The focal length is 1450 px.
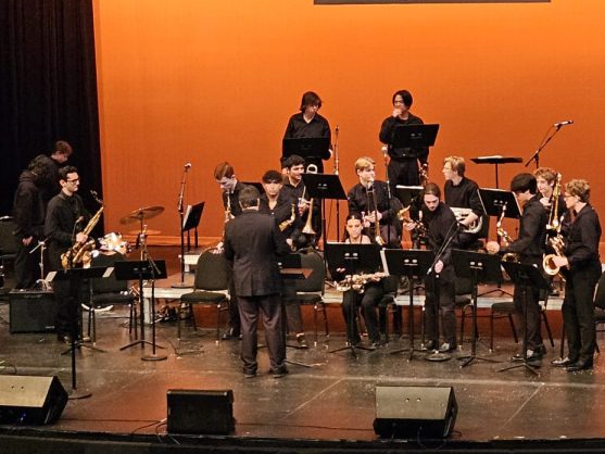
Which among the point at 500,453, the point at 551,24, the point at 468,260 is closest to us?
the point at 500,453

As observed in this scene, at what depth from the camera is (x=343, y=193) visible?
12.0 meters

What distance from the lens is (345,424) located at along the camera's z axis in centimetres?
950

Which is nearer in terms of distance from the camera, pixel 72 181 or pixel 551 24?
pixel 72 181

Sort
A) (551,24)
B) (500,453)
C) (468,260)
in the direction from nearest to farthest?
(500,453) < (468,260) < (551,24)

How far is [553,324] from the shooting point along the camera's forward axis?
41.4ft

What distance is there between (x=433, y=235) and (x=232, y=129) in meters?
6.04

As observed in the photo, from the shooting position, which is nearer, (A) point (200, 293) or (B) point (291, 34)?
(A) point (200, 293)

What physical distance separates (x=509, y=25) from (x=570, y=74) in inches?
34.0

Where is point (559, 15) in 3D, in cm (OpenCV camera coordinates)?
(282, -231, 1572)

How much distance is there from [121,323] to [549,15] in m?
5.91

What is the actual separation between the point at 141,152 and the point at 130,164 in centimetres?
20

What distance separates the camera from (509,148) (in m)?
16.0

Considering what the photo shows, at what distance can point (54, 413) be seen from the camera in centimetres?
980

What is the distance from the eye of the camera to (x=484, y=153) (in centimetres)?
1613

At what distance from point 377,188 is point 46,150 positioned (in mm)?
5942

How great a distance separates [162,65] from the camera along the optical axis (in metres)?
17.0

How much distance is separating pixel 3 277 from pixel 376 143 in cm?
455

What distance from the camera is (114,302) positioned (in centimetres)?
1312

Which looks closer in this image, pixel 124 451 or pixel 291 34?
pixel 124 451

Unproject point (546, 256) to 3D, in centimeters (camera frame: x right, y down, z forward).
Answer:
(183, 23, 1083)

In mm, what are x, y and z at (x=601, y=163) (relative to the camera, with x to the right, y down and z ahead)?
(3272, -692, 15755)

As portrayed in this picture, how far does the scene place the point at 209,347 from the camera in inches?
477
